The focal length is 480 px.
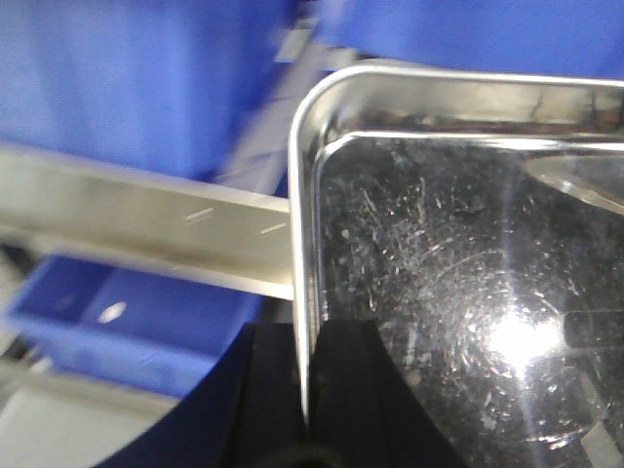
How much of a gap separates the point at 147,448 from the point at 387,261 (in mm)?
116

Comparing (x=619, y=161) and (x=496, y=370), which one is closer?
(x=496, y=370)

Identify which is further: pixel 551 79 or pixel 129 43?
pixel 129 43

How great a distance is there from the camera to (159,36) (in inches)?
11.90

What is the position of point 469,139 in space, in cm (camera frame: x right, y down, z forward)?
(6.9, -3.0, 19.7)

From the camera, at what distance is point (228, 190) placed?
357 millimetres

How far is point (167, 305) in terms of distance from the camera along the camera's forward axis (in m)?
0.881

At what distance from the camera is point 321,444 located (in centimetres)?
7.4

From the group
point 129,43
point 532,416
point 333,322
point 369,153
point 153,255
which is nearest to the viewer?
point 333,322

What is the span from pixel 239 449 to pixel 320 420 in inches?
0.54

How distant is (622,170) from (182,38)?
0.820 feet

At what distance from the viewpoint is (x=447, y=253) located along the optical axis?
0.173 m

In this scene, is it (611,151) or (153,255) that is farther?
(153,255)

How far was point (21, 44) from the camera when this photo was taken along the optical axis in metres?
0.299

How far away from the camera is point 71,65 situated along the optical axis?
321mm

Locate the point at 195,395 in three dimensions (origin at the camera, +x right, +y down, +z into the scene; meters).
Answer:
(-0.018, 0.031, 0.083)

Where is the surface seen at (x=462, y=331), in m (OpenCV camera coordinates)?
(0.054, 0.039, 0.160)

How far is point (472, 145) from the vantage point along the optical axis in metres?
0.196

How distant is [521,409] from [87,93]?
0.316 m

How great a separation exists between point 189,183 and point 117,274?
62.6 cm

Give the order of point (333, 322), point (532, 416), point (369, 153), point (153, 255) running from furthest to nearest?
point (153, 255) → point (369, 153) → point (532, 416) → point (333, 322)

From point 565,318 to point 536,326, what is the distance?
0.012 m

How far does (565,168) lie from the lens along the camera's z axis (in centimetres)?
19.5
